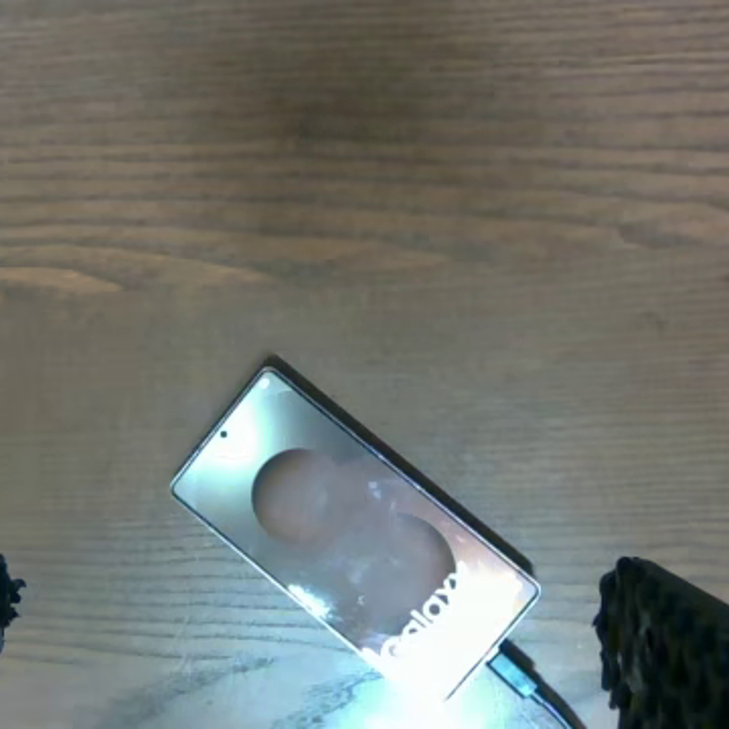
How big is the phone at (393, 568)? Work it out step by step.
Real size ≈ 16.2 cm
Edge pixels: (219, 423), (493, 651)
Size in the image = √((493 − 219)² + (651 − 423)²) = 356 px
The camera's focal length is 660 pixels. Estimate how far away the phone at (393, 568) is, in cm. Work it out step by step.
Distance = focal length × real size ÷ size in the image = 660 × 16.2 ÷ 356 = 30.0 cm
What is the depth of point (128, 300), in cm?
32.0
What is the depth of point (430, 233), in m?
0.312
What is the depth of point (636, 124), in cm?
30.8
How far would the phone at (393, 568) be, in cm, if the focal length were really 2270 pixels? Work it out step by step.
Distance = focal length × real size ÷ size in the image = 2270 × 16.2 ÷ 356 = 103.3 cm
